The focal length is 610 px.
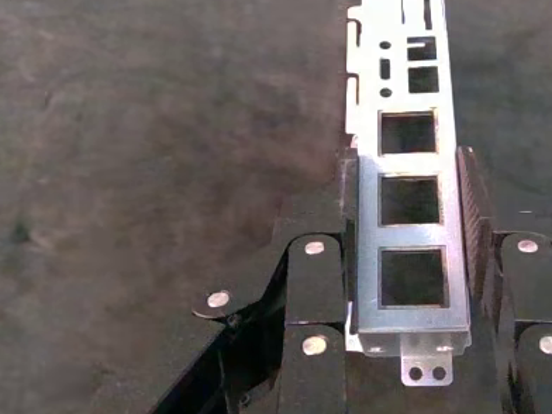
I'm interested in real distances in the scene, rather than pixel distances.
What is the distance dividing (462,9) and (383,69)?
76mm

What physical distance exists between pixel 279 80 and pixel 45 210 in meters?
0.08

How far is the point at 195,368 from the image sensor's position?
0.317 feet

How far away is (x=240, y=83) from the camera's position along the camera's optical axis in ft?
0.63

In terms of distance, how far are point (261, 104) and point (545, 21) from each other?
0.427ft

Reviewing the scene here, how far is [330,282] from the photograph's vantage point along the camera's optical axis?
11.0 cm

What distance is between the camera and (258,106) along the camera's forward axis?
190 mm

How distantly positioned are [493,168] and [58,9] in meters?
0.15

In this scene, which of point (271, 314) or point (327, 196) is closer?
point (271, 314)

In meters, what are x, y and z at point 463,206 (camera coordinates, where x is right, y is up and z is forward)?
(0.046, 0.000, 0.145)

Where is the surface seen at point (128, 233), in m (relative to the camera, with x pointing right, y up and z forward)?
(-0.037, -0.006, 0.168)

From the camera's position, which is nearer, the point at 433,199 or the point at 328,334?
the point at 328,334

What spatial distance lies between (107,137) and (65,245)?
0.104ft

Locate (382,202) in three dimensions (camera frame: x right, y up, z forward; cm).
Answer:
(2.8, 0.1, 15.8)

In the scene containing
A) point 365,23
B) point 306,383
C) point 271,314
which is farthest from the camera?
point 365,23

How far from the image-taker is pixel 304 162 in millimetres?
187

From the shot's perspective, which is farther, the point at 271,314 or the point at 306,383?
the point at 271,314

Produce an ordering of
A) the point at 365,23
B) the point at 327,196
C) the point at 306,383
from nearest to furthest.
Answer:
1. the point at 306,383
2. the point at 327,196
3. the point at 365,23

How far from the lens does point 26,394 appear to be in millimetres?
151

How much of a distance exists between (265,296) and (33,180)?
0.278ft

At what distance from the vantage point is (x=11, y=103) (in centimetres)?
17.3

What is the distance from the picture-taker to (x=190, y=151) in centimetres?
18.0

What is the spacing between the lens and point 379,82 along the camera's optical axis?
168 millimetres
